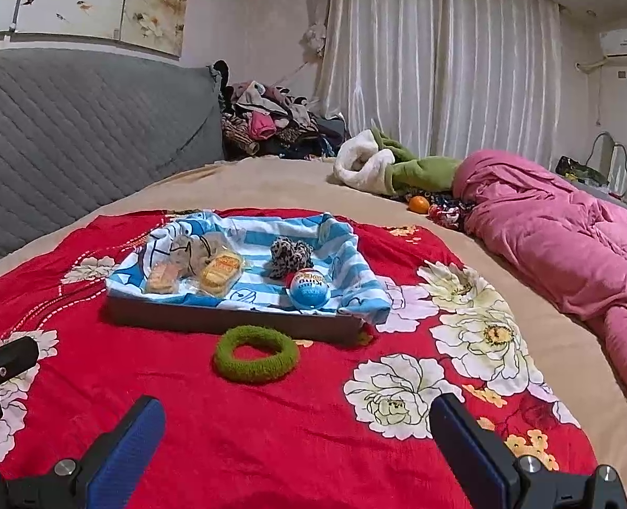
Which is nearer to us in this shot, the spot at pixel (305,428) or the spot at pixel (498,493)?
=> The spot at pixel (498,493).
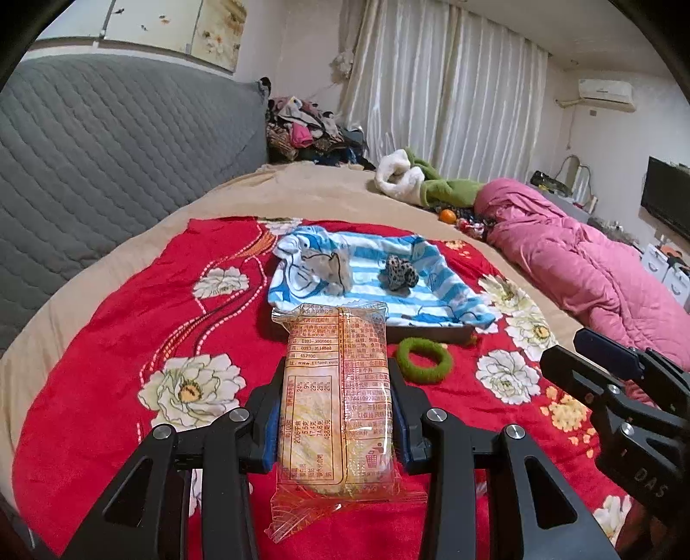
Which is nearer to us in this shot, the spot at pixel (308,359) or the spot at pixel (261,377)?
=> The spot at pixel (308,359).
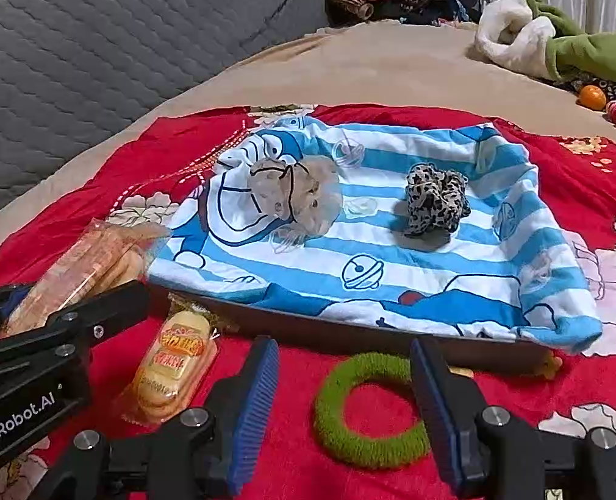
Which is nearer to us in this shot, the spot at pixel (463,24) or the spot at pixel (259,253)?
=> The spot at pixel (259,253).
